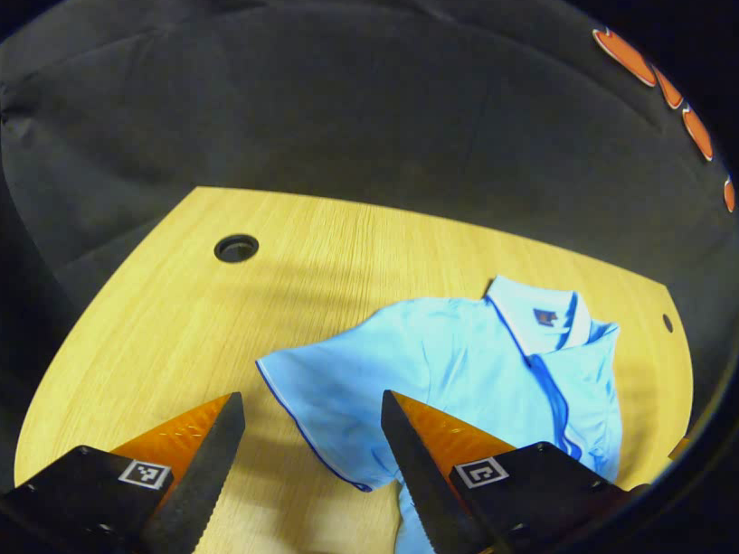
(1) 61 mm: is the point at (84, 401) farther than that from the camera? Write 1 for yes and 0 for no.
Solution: 1
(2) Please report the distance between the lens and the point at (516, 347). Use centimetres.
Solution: 27.0 cm.
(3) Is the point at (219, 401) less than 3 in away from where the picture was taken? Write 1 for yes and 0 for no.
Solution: 0
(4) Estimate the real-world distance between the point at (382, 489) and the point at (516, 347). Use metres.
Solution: 0.201 m.
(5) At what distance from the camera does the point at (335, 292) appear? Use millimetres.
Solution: 293 mm.
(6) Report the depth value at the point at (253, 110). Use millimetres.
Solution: 271 mm.
